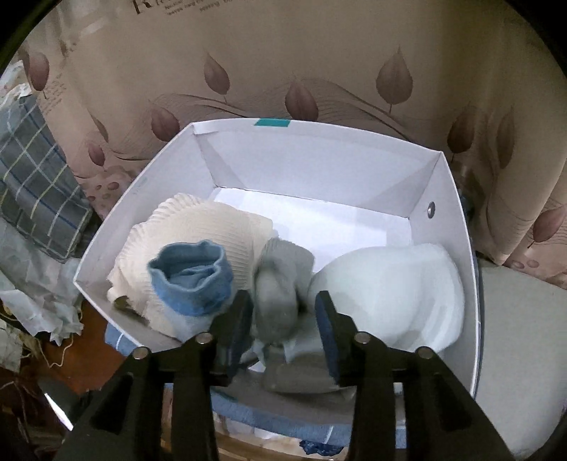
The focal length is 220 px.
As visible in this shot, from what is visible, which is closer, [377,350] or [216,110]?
[377,350]

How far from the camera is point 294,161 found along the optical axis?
24.3cm

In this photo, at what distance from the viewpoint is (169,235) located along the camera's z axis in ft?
0.56

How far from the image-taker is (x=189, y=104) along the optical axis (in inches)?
13.68

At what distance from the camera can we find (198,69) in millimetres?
280

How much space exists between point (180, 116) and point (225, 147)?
0.23 meters

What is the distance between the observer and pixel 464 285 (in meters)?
0.11

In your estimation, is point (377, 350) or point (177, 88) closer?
point (377, 350)

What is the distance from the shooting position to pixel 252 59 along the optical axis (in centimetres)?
25.4

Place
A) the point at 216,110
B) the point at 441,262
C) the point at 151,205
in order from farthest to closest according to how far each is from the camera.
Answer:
1. the point at 216,110
2. the point at 151,205
3. the point at 441,262

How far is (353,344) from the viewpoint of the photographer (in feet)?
0.24

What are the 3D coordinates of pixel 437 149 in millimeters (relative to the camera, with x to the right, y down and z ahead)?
(271, -161, 288)

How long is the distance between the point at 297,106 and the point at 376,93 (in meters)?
0.14

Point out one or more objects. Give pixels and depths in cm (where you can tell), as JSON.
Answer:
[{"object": "blurred grey rolled garment", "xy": [279, 279]}, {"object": "white box", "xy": [319, 163], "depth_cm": 23.5}, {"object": "blue roll", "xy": [191, 279]}]

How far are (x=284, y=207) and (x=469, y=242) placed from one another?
0.22 metres

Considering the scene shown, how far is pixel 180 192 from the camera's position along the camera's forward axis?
0.25m

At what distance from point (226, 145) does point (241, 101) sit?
0.17m

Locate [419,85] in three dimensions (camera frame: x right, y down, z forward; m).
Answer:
(0.188, -0.213, 0.198)
